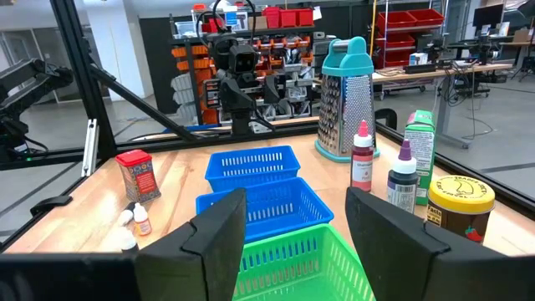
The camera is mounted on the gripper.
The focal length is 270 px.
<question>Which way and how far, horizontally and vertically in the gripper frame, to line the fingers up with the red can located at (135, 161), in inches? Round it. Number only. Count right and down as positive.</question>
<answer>-9, 5</answer>
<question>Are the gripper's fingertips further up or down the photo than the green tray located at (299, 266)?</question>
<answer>up</answer>
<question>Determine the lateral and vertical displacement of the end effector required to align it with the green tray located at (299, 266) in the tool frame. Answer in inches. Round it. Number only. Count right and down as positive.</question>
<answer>1, 6</answer>
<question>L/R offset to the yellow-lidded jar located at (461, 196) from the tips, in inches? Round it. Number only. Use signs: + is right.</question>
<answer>6</answer>
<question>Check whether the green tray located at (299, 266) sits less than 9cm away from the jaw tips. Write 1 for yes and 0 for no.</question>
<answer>0</answer>
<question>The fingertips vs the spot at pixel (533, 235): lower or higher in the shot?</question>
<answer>higher</answer>
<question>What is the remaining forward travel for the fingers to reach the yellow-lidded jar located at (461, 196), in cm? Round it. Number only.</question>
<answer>11</answer>
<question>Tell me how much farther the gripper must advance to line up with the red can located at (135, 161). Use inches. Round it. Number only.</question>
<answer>13</answer>
